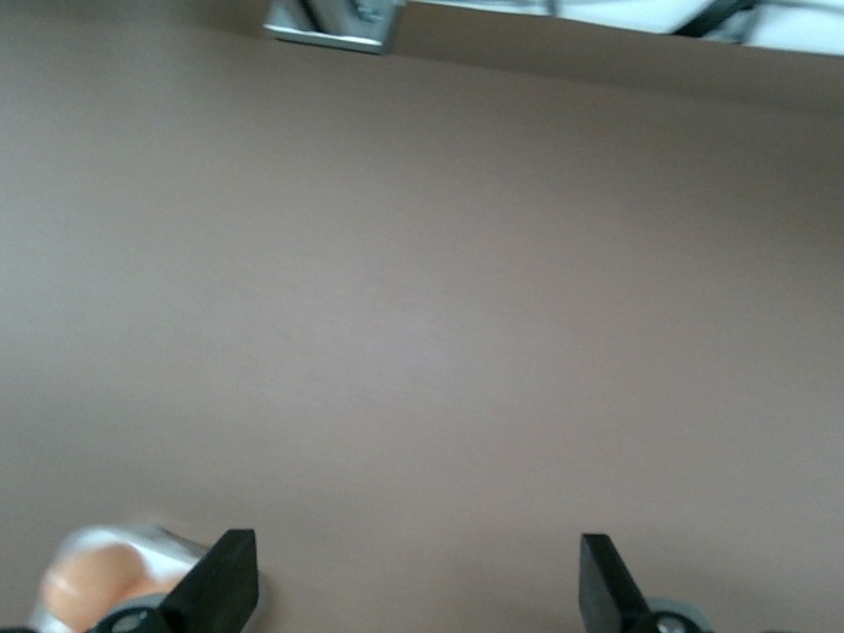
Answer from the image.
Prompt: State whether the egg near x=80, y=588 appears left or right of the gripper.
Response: left

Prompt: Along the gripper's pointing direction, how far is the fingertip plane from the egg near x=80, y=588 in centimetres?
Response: 10.2 cm

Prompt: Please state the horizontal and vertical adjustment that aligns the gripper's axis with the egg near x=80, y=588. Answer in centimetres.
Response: left: 17.7 cm and down: 7.4 cm

